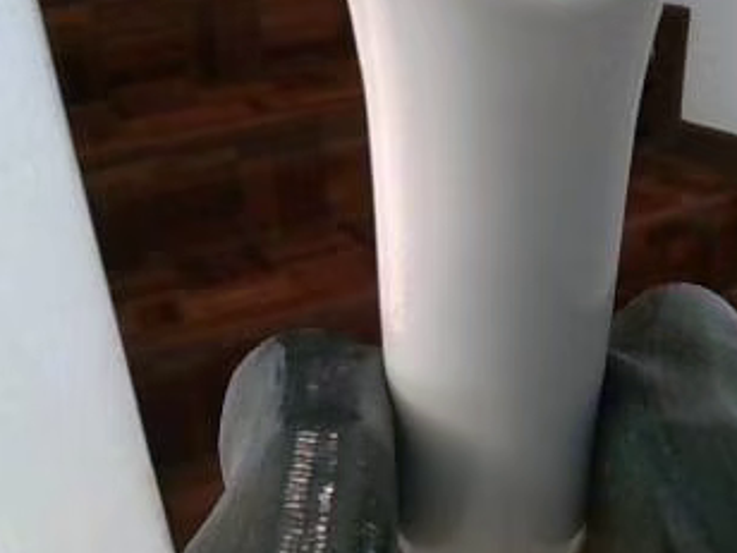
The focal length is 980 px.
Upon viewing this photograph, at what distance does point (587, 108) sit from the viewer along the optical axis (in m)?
0.070

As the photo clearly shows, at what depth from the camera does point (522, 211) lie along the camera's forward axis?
73mm

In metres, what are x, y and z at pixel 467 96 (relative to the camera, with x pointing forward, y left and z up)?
(0.068, -0.007, 0.012)

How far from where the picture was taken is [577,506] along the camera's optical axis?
9.0 centimetres

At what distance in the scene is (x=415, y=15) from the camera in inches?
2.63

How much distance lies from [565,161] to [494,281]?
1.1 centimetres

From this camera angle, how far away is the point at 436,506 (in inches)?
3.40

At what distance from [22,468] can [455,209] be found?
82.0cm

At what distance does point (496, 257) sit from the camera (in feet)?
0.247

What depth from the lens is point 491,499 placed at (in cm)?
8.5

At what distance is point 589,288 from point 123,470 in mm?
819

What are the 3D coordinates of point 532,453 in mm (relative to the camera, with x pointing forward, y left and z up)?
(83, -14, -15)

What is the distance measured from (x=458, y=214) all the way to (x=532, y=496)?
0.028 m

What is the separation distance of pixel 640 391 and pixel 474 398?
1.6 centimetres

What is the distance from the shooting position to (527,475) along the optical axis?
84 millimetres

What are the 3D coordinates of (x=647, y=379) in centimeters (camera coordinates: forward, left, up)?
(8.6, -2.5, -0.9)

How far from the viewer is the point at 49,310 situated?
789 mm

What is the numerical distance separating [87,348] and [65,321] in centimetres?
2.8
